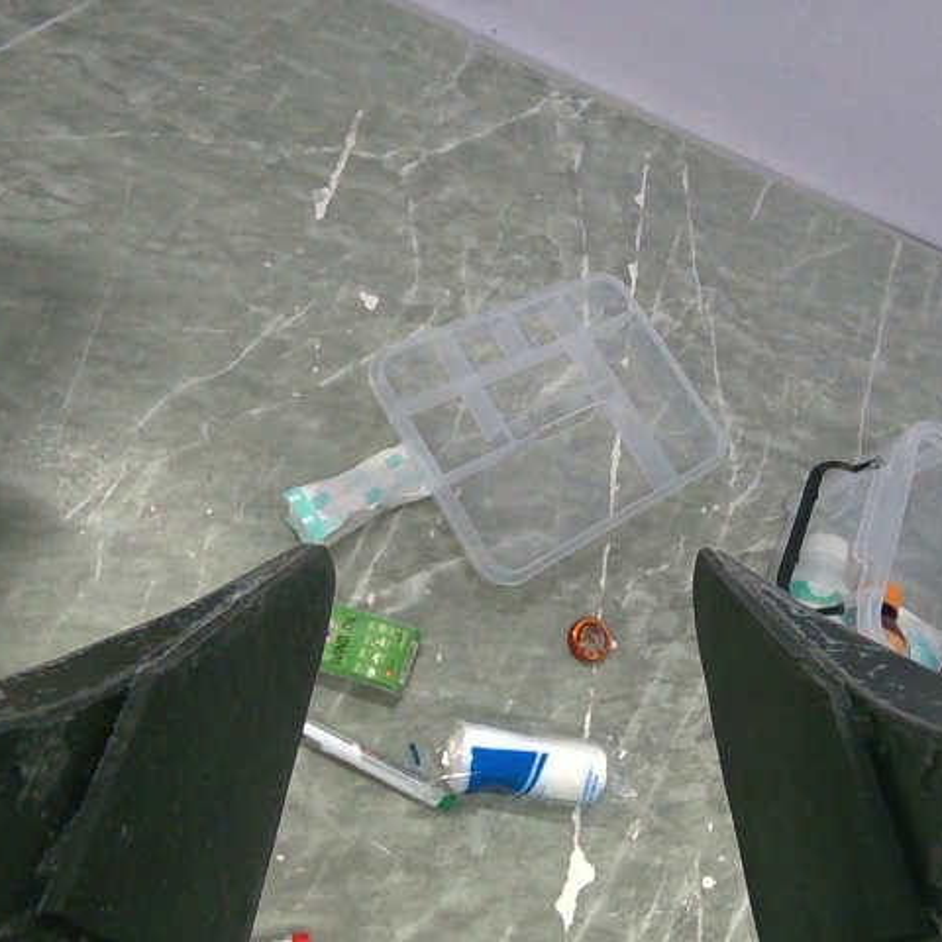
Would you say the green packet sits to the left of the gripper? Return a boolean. true
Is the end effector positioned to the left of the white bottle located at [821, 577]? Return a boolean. true
